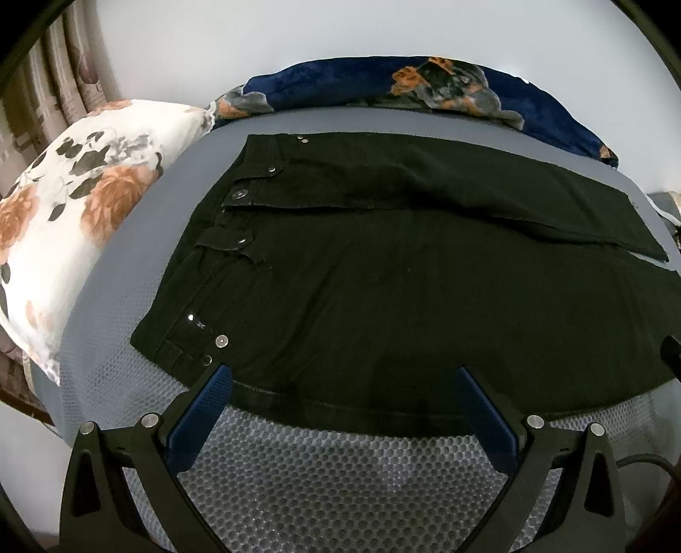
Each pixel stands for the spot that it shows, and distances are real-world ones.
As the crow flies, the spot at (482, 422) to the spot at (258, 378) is one hundred forty-two millimetres.
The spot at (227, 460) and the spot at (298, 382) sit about seventy-seven millimetres from each other.
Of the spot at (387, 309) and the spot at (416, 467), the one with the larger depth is the spot at (387, 309).
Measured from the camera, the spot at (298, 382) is one hundred sixty-eight millimetres away.
